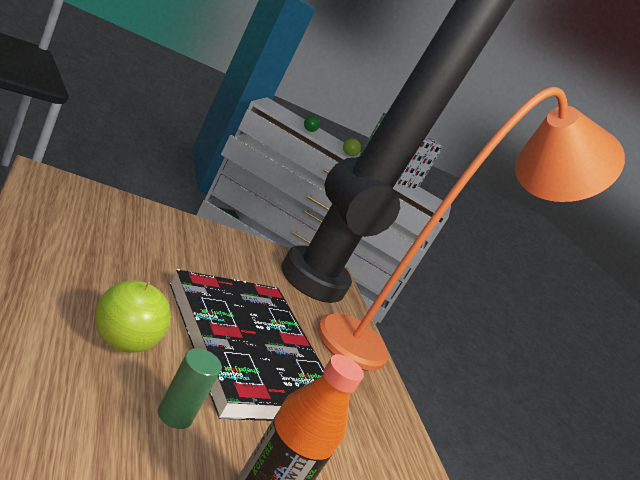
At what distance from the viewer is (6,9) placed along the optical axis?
3876mm

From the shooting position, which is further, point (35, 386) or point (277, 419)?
point (35, 386)

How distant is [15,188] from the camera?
0.860 metres

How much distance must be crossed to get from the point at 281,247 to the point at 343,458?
465mm

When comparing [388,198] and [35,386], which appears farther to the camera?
[388,198]

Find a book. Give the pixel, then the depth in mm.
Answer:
(246, 343), 769 mm

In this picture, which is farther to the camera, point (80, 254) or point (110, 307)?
point (80, 254)

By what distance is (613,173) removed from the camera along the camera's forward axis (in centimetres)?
87.3

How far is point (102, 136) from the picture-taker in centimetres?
297.0

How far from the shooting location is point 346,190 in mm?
950

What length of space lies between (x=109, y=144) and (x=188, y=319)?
2356 millimetres

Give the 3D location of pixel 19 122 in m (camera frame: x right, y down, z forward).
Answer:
(-1.058, -0.414, 2.265)

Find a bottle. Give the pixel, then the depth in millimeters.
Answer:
(306, 426), 510 millimeters

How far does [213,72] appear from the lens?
503.4cm

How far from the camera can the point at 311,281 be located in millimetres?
988

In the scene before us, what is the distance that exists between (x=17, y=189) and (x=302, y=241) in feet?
6.078

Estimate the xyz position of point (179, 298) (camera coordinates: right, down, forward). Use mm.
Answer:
(-178, 74, 813)

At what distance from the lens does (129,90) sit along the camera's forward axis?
370.2 cm

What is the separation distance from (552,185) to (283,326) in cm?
41.5
